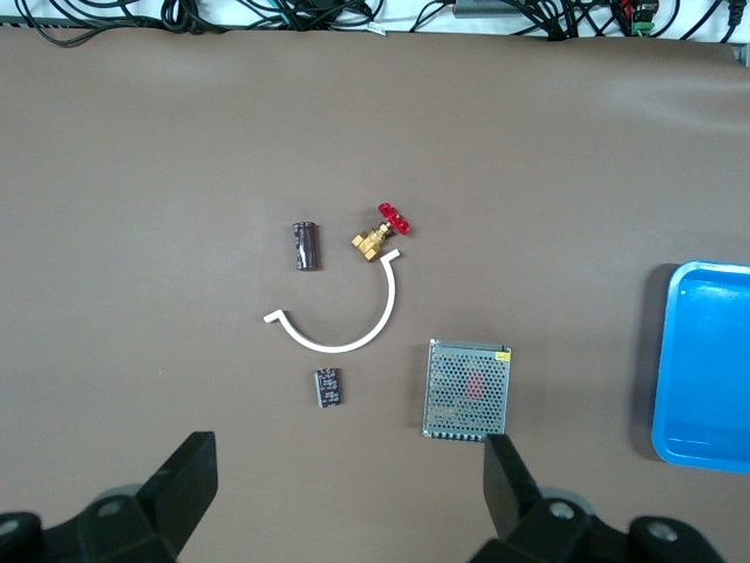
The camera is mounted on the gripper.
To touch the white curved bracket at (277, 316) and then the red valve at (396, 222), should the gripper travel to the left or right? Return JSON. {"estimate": "right"}
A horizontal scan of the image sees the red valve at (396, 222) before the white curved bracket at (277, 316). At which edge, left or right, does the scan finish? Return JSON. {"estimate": "left"}
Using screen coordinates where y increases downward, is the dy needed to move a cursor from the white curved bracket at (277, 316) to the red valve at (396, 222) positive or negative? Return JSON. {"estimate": "negative"}
